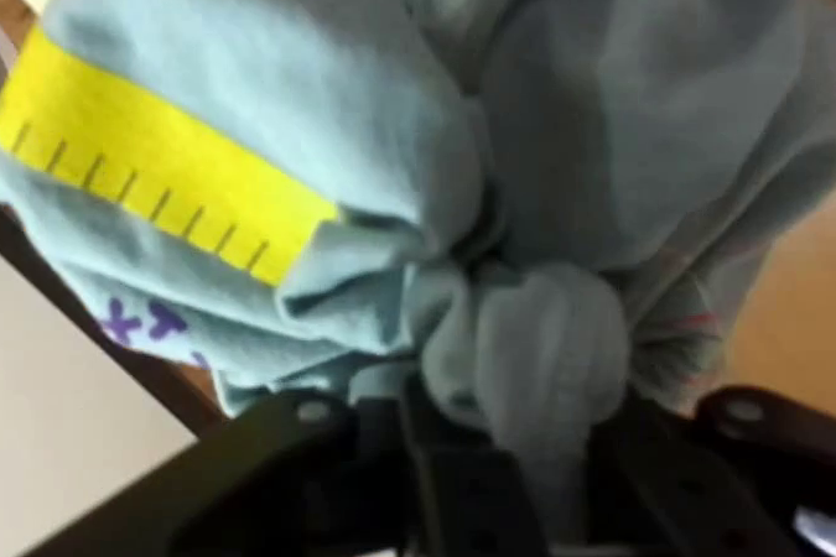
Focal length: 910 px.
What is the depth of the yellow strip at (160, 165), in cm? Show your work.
Actual size ≈ 1.8 cm
Endpoints: (134, 212), (189, 114)
Size in pixels = sqrt((189 - 134)^2 + (212 - 114)^2) = 112 px
Distance from the camera = focal length * actual size / size in pixels = 910 * 1.8 / 112 = 14.6 cm
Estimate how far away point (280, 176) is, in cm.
14.1
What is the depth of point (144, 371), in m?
2.20
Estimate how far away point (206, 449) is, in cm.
11.3
